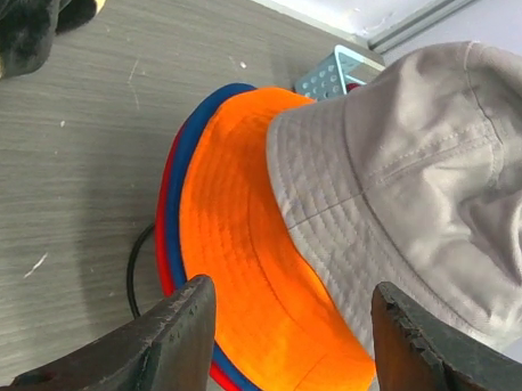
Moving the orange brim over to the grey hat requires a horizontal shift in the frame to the right.
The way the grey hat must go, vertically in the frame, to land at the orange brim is down.
